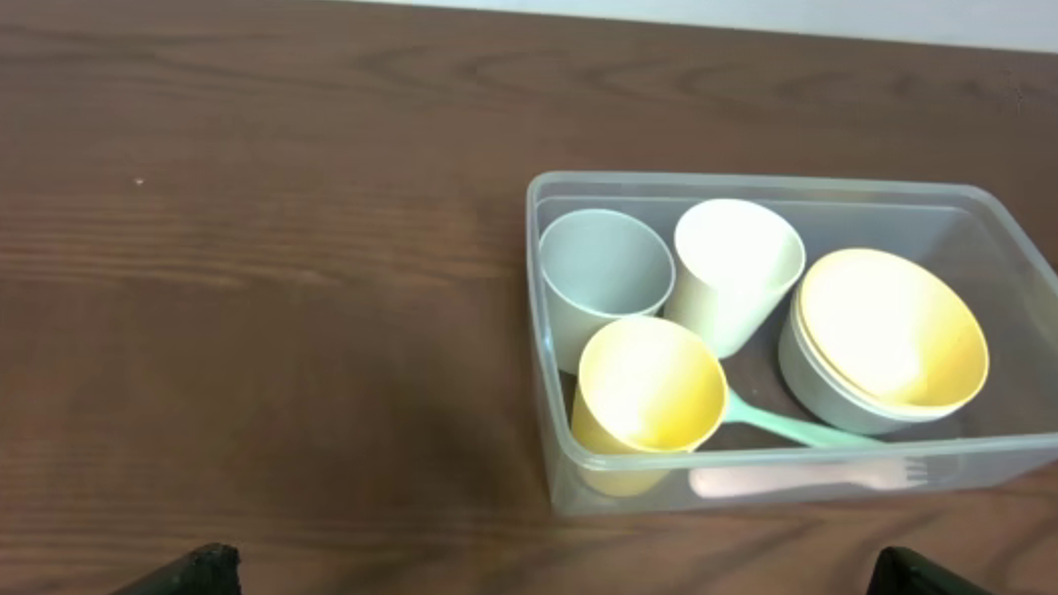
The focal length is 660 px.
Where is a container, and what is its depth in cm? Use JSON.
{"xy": [1056, 407], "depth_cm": 37.3}
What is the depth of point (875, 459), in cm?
32.6
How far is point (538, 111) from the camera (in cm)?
56.2
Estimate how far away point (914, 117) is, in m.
0.64
